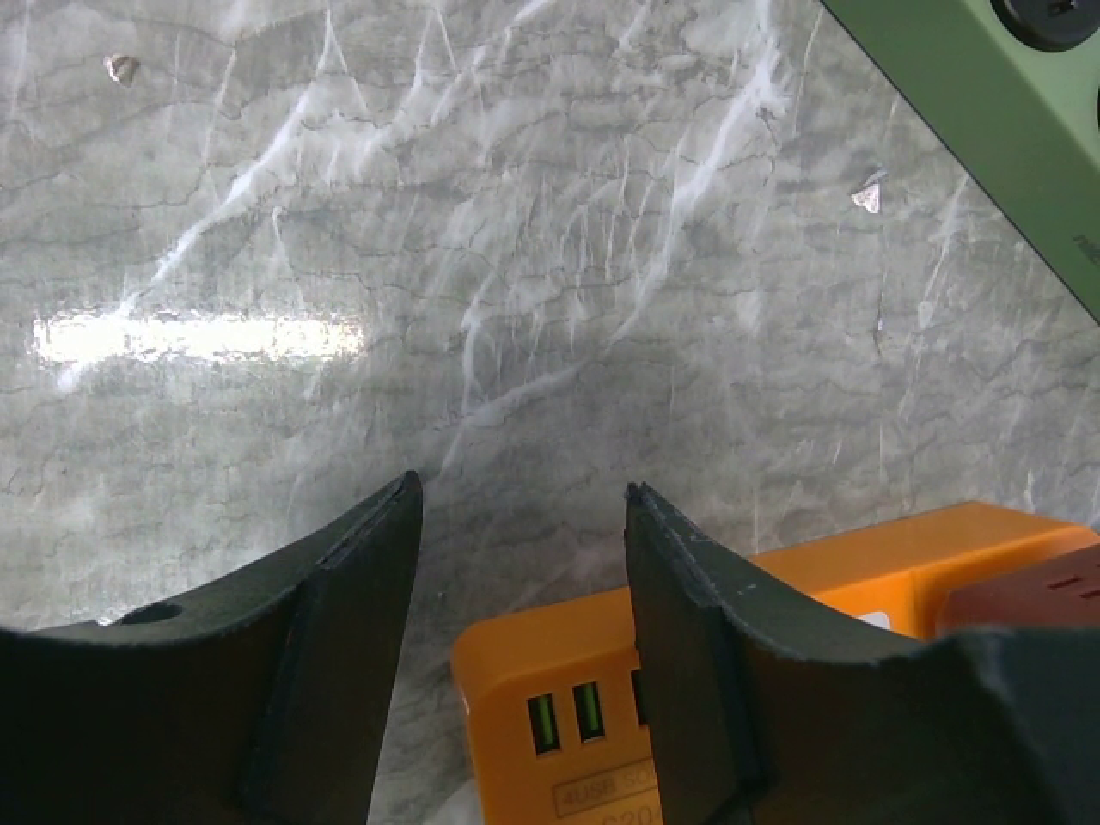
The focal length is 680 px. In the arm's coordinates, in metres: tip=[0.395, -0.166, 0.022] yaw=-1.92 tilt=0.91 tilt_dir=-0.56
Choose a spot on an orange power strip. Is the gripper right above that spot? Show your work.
Orange power strip: pixel (547, 674)
Going straight down, the gripper lands at: (511, 491)
Gap right in the image ≈ 0.001 m
Gap up in the image ≈ -0.032 m
Image right, in the arm's axes = (cos(yaw), sin(yaw)) = (cos(-1.92), sin(-1.92)) = (-0.342, -0.940)
Image up, in the arm's axes = (-sin(yaw), cos(yaw)) = (0.940, -0.342)
Move = gap right × image right + gap up × image up = 0.001 × (-0.342, -0.940) + (-0.032) × (0.940, -0.342) = (-0.030, 0.010) m
New position = tip + move = (0.395, -0.166) + (-0.030, 0.010) = (0.365, -0.156) m
Length of the move = √((-0.030)² + 0.010²) = 0.032 m
Lined up (within 0.02 m)? 0.032 ≥ 0.02, so no
